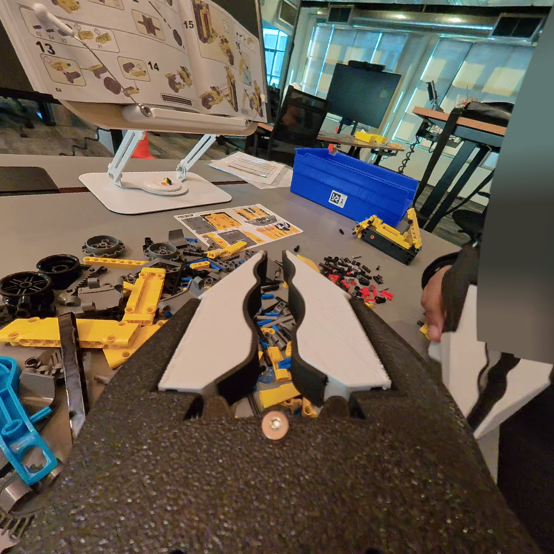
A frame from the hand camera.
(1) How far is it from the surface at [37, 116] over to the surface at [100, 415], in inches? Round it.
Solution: 179 in.
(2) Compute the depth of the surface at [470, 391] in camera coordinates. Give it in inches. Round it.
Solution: 6 in.
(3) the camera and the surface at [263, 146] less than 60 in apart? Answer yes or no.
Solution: No.
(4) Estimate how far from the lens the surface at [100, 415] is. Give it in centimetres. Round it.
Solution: 6 cm.
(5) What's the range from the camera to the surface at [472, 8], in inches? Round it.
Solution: 160 in.
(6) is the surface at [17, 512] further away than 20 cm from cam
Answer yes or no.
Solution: No.
